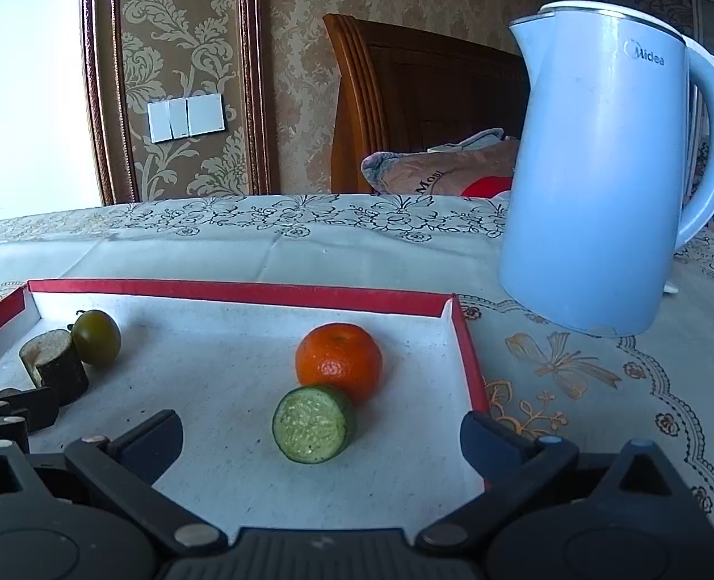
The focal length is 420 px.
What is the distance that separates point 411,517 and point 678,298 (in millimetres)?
340

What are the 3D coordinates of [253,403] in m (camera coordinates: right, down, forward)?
(-0.052, 0.057, 0.204)

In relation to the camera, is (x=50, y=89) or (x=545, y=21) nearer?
(x=545, y=21)

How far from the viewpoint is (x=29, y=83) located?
1.909ft

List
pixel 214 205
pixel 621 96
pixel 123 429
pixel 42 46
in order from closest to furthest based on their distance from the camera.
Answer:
pixel 123 429 < pixel 621 96 < pixel 214 205 < pixel 42 46

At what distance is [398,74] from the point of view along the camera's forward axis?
110.5 centimetres

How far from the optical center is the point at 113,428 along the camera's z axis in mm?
182

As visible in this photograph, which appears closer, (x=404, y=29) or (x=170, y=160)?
(x=170, y=160)

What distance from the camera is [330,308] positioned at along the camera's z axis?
0.807 feet

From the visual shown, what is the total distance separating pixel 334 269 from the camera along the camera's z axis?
34.3 centimetres

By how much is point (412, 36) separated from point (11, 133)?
1134 millimetres

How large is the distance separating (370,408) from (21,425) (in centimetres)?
15.7

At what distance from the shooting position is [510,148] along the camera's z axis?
1308mm

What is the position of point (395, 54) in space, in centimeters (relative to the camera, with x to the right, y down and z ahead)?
(12.4, -68.6, 109.7)

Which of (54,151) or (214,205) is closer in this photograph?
(214,205)

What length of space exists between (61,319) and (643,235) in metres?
0.43

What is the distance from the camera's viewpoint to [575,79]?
22.8 cm

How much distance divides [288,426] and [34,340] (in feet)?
0.54

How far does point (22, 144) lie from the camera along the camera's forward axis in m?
0.63

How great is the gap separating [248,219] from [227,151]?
54.9 centimetres

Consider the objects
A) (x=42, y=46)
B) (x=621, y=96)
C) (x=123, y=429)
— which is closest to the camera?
(x=123, y=429)

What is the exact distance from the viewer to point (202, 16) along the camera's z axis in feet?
2.43

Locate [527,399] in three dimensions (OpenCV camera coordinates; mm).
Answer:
(94, 58, 212)
